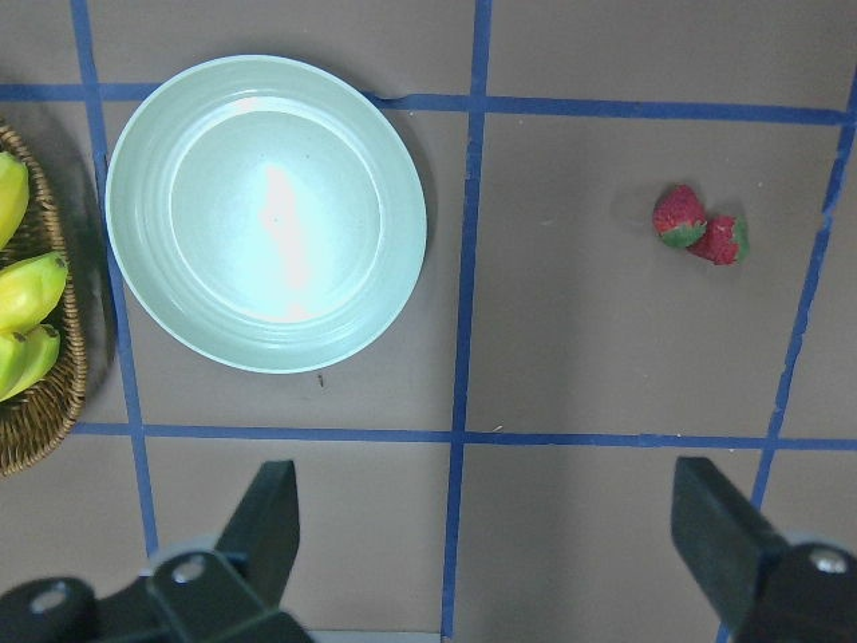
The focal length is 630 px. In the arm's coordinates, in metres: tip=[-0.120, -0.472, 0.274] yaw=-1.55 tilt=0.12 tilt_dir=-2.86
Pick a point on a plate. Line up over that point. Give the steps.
Plate: at (265, 204)
Going straight down, the gripper lands at: (452, 247)
Gap right in the picture ≈ -0.119 m
Gap up in the picture ≈ 0.032 m
Picture right, in the arm's axes = (cos(yaw), sin(yaw)) = (cos(-1.55), sin(-1.55)) = (0.021, -1.000)
Picture up, in the arm's axes = (-sin(yaw), cos(yaw)) = (1.000, 0.021)
Move = gap right × picture right + gap up × picture up = -0.119 × (0.021, -1.000) + 0.032 × (1.000, 0.021) = (0.030, 0.120) m
Goal = tip + move = (-0.120, -0.472) + (0.030, 0.120) = (-0.090, -0.352) m
Distance to move = √(0.030² + 0.120²) = 0.124 m
Lined up before the move (within 0.02 m)? 0.124 ≥ 0.02, so no
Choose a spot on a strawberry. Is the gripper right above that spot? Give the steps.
Strawberry: at (679, 213)
Going straight down, the gripper lands at: (452, 247)
Gap right in the picture ≈ 0.141 m
Gap up in the picture ≈ 0.024 m
Picture right, in the arm's axes = (cos(yaw), sin(yaw)) = (cos(-1.55), sin(-1.55)) = (0.021, -1.000)
Picture up, in the arm's axes = (-sin(yaw), cos(yaw)) = (1.000, 0.021)
Move = gap right × picture right + gap up × picture up = 0.141 × (0.021, -1.000) + 0.024 × (1.000, 0.021) = (0.027, -0.140) m
Goal = tip + move = (-0.120, -0.472) + (0.027, -0.140) = (-0.093, -0.612) m
Distance to move = √(0.027² + (-0.140)²) = 0.143 m
Lined up (within 0.02 m)? 0.143 ≥ 0.02, so no
